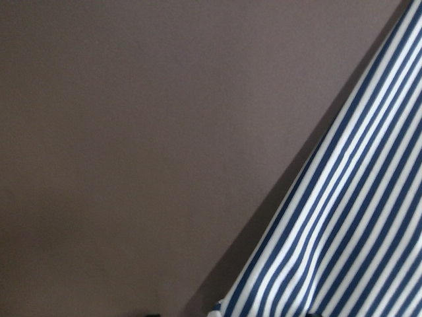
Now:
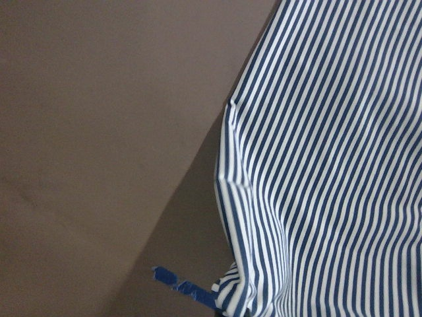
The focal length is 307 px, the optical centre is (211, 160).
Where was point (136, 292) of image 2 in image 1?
out of view
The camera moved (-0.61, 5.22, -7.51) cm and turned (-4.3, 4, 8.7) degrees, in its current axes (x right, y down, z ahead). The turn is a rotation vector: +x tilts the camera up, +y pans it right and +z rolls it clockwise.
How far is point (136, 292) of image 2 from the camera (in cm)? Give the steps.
Same point in image 1: out of view, so can't triangulate
Depth by eye ≈ 23.0 cm
